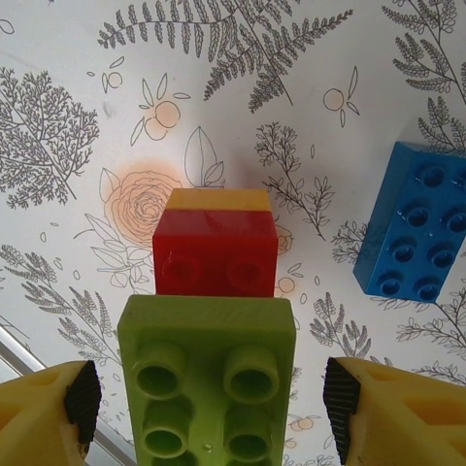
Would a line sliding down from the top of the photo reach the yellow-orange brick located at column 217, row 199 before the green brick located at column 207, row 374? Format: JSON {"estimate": "yes"}
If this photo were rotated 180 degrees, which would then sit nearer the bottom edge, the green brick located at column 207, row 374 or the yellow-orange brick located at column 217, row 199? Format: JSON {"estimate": "the yellow-orange brick"}
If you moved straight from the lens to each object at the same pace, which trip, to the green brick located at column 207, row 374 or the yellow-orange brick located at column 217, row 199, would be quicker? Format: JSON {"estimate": "the green brick"}
